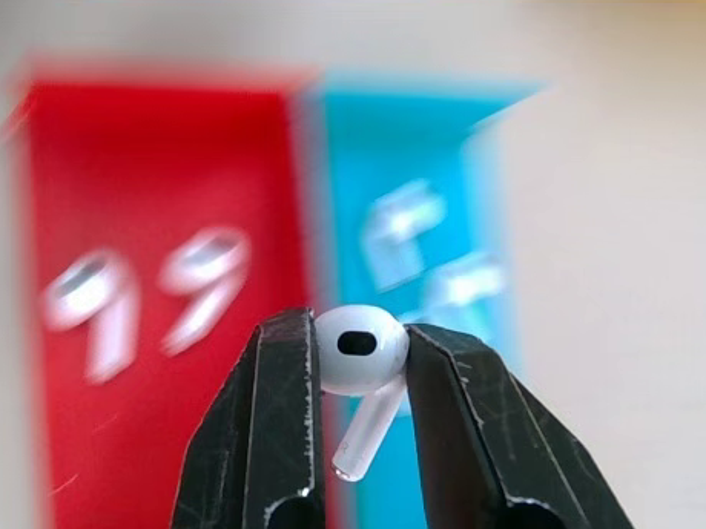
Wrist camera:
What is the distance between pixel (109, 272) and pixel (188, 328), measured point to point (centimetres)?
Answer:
~2.5 cm.
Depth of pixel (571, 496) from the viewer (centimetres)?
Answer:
~6.2 cm.
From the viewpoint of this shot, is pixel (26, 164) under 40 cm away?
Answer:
Yes.
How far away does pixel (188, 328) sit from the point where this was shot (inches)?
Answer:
~6.4 in.
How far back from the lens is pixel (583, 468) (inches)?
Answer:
~2.6 in.
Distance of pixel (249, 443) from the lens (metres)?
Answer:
~0.064 m.
